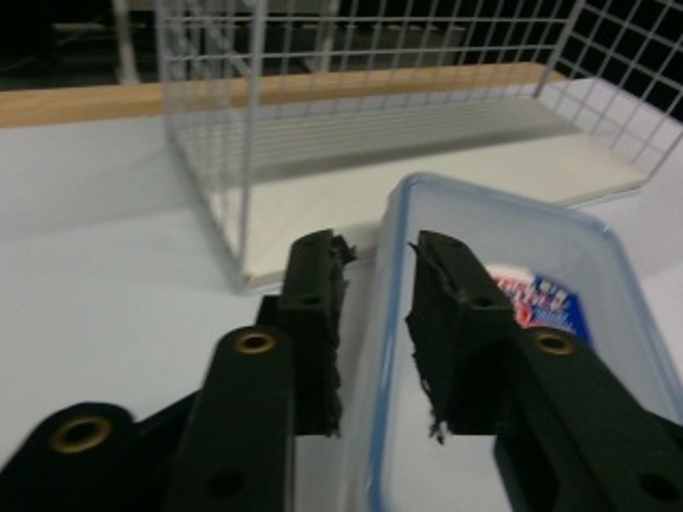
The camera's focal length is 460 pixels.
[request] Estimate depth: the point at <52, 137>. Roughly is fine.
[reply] 33 centimeters
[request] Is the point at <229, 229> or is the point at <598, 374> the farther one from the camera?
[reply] the point at <229, 229>
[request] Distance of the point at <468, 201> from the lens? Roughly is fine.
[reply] 25 centimeters
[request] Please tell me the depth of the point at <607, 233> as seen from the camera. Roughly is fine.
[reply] 25 centimeters
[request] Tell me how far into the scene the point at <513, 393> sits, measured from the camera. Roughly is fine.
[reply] 7 centimeters
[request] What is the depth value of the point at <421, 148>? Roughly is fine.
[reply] 39 centimeters
